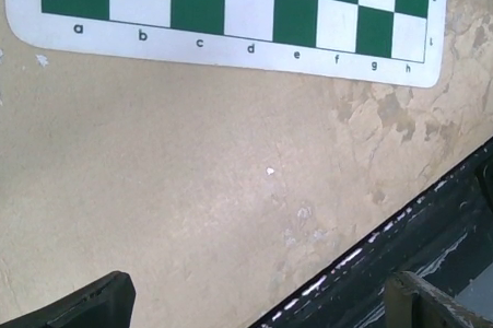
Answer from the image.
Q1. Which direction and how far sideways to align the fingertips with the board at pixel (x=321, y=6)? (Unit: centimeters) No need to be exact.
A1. 3 cm to the right

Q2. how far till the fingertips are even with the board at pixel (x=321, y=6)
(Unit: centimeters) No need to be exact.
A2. 27 cm

